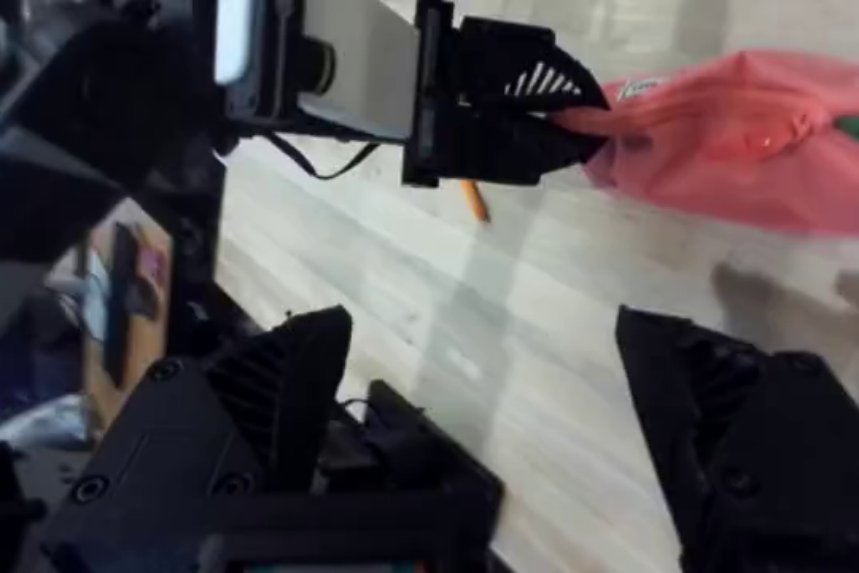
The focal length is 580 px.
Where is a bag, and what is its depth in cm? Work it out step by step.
Position in the image: (729, 148)
Endpoints: (753, 225), (777, 52)
Apparent size = √((777 - 753)² + (225 - 52)²) = 175 px
Real size ≈ 9.3 cm
Distance from the camera = focal length × real size / apparent size = 580 × 9.3 / 175 = 30.8 cm
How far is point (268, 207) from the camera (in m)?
0.796
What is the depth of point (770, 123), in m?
0.277
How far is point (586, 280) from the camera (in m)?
0.448
